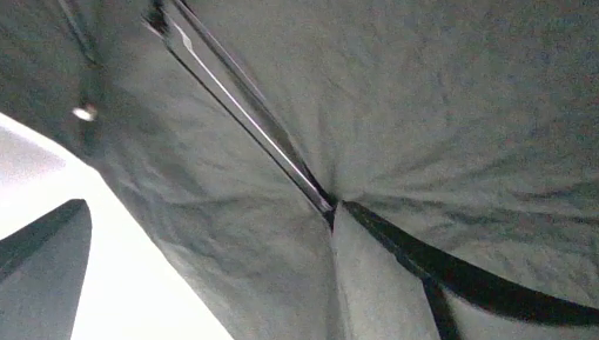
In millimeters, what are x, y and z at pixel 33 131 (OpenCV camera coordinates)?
(-295, -43, 529)

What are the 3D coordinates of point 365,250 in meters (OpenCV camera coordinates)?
(0.015, 0.018, 0.122)

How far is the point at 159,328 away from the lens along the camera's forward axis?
20.86 inches

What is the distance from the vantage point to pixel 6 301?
8.4 centimetres

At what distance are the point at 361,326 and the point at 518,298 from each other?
4.9 centimetres

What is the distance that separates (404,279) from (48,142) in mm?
533

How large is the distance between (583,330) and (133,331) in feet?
1.702

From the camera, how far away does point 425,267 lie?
97 millimetres

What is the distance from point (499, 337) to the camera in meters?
0.068

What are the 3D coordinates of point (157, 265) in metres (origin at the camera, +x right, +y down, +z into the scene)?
(-0.160, 0.107, 0.563)

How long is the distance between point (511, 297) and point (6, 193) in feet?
1.688

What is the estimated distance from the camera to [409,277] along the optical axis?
9.7cm

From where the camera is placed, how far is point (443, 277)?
93mm

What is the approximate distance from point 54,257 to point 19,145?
47.6cm

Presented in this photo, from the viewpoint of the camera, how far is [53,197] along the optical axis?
0.513m

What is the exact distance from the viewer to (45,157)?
52.6 cm

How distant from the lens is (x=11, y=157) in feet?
1.639
